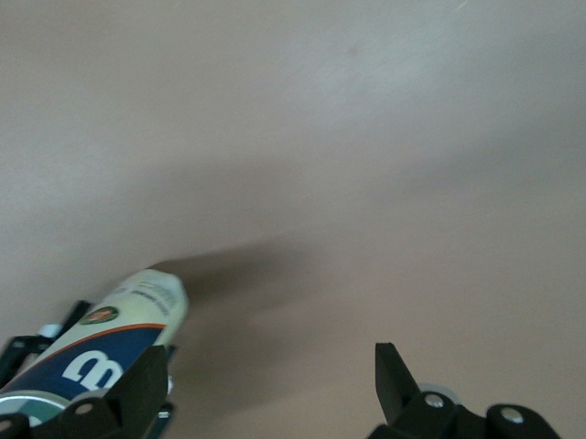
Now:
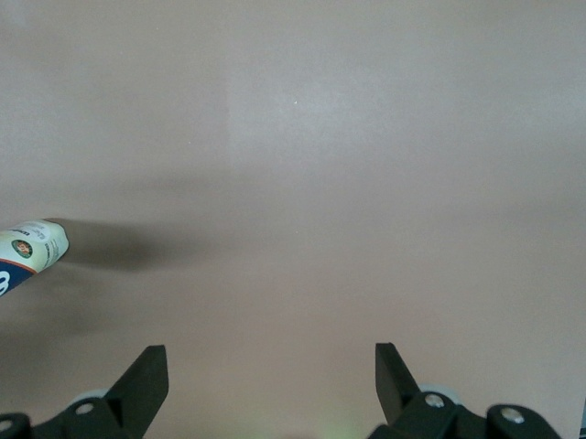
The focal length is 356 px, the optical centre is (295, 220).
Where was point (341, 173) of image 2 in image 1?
[549, 102]
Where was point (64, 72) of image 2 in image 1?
[102, 61]
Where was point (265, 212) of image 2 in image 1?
[441, 195]
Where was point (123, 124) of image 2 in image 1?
[204, 117]
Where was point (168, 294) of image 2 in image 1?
[322, 346]
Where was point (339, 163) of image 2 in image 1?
[544, 86]
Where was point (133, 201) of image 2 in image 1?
[245, 229]
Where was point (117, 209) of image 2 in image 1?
[226, 246]
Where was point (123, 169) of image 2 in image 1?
[220, 185]
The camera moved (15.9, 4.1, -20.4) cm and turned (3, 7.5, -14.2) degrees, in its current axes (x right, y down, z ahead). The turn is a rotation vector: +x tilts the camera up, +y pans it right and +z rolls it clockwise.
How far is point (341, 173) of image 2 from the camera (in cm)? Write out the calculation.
In image 1: (549, 102)
Lens distortion: small
Corrected for the turn = (549, 102) rotated by (-3, -7.5, 14.2) degrees = (499, 185)
Parallax in x = 499 - 341 = 158 px
Pixels from centre = 499 - 295 = 204 px
Depth = (focal length × move right - pixels from centre × move ahead) / parallax = (356 × 15.9 - 204 × (-20.4)) / 158 = (5660.4 - (-4161.6)) / 158 = 9822 / 158 = 62.2 cm
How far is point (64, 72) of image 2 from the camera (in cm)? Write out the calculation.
In image 1: (102, 61)
Lens distortion: small
Corrected for the turn = (102, 61) rotated by (-3, -7.5, 14.2) degrees = (90, 22)
Parallax in y = 22 - 72 = -50 px
Pixels from centre = 22 - 220 = -198 px
Depth = (focal length × move down - pixels from centre × move ahead) / parallax = (356 × 4.1 - (-198) × (-20.4)) / (-50) = (1459.6 - 4039.2) / (-50) = -2579.6 / (-50) = 51.6 cm
